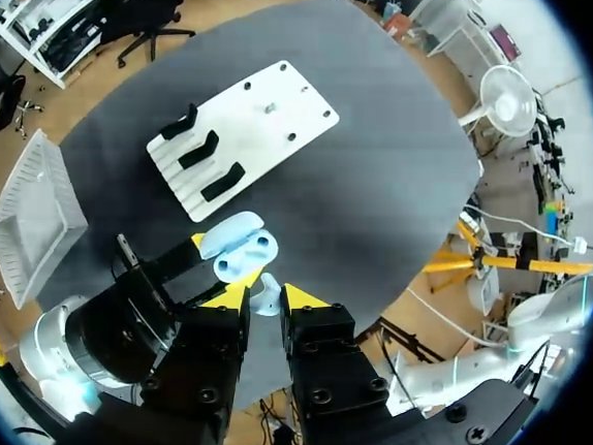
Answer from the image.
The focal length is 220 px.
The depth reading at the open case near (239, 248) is 0.151 m.
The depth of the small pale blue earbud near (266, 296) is 0.109 m.
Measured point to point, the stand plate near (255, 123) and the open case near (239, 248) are 0.244 m apart.
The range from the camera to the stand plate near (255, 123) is 0.318 m.
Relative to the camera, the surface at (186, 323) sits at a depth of 0.073 m.
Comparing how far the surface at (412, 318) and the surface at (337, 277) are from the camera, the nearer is the surface at (337, 277).
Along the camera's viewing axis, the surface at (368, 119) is 0.371 m out.
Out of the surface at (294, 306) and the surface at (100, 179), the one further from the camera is the surface at (100, 179).
